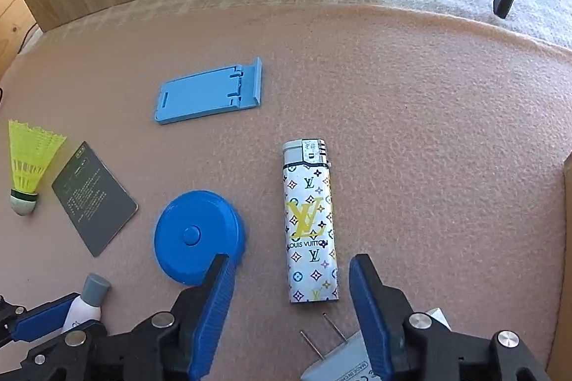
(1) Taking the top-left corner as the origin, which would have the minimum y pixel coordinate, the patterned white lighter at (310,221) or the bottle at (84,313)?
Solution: the patterned white lighter
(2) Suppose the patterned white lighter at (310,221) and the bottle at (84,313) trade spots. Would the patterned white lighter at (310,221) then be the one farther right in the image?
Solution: no
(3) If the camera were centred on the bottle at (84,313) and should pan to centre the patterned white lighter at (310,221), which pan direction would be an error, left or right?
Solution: left
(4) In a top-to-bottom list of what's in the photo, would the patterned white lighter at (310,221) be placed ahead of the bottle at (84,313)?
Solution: yes
